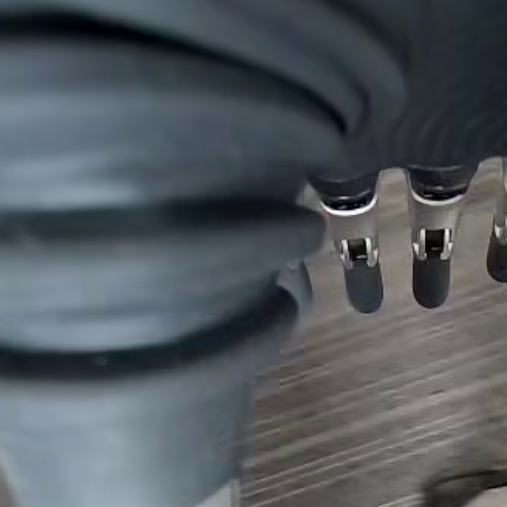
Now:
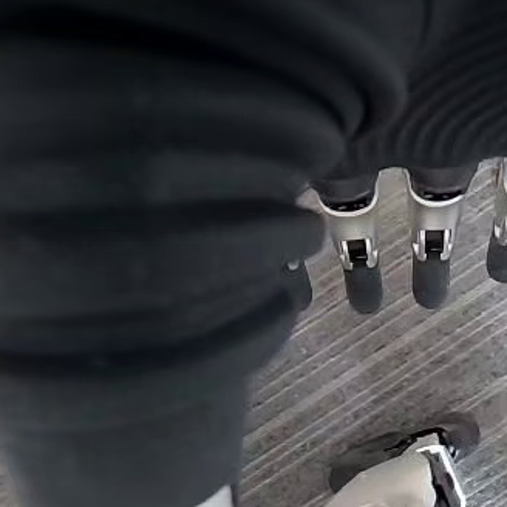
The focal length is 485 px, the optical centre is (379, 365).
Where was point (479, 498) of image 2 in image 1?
out of view
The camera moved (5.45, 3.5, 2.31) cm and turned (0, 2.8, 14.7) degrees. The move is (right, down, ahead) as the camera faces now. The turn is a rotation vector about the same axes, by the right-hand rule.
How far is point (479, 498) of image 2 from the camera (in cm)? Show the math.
Match in image 1: out of view, so can't triangulate
Depth ≈ 60.5 cm
